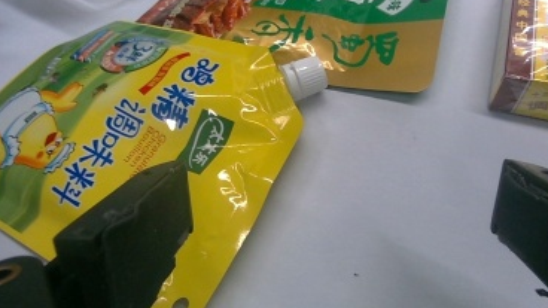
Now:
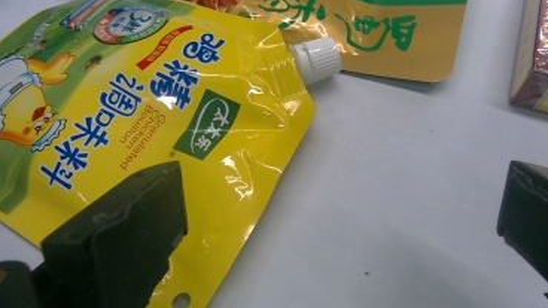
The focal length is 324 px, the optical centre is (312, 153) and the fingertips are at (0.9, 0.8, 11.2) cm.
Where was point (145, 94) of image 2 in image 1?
[147, 116]
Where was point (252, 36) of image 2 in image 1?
[244, 59]
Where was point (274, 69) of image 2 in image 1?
[265, 87]
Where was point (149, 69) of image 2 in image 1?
[150, 93]
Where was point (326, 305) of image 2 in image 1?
[317, 306]
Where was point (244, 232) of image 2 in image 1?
[239, 240]
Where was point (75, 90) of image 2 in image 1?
[83, 116]
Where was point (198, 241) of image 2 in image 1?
[196, 249]
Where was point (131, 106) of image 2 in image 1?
[134, 128]
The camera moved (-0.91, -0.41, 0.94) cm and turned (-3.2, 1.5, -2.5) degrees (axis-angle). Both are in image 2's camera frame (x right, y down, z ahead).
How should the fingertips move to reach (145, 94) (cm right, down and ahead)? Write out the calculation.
Match in image 1: (147, 116)
Lens distortion: small
Without the rotation = (147, 116) rotated by (3.2, -1.5, 2.5) degrees = (137, 89)
Parallax in x = 137 − 145 = -8 px, too small to triangulate
Depth by eye ≈ 15.4 cm
Right of the camera = (x − centre x) × depth / focal length = (145 − 312) × 15.4 / 324 = -7.9 cm
Down from the camera = (y − centre y) × depth / focal length = (94 − 153) × 15.4 / 324 = -2.8 cm
From the fingertips = (right, down, depth) − fingertips = (-7.9, -2.8, 15.4) − (0.9, 0.8, 11.2) = (-8.8, -3.6, 4.2) cm
Between the fingers? no
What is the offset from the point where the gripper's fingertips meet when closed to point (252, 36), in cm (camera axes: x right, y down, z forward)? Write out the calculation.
Match in image 1: (244, 59)
Lens distortion: small
Without the rotation = (244, 59) rotated by (3.2, -1.5, 2.5) degrees = (238, 35)
Parallax in x = 238 − 252 = -14 px
Pixels from centre = 238 − 312 = -74 px
Depth = (focal length × move right − pixels from centre × move ahead) / parallax = (324 × (-0.91) − (-74) × 0.94) / (-14) = (-294.84 − (-69.56)) / (-14) = -225.28 / (-14) = 16.1 cm
Right of the camera = (x − centre x) × depth / focal length = (252 − 312) × 16.1 / 324 = -3.0 cm
Down from the camera = (y − centre y) × depth / focal length = (36 − 153) × 16.1 / 324 = -5.8 cm
From the fingertips = (right, down, depth) − fingertips = (-3.0, -5.8, 16.1) − (0.9, 0.8, 11.2) = (-3.9, -6.6, 4.9) cm
Between the fingers? no
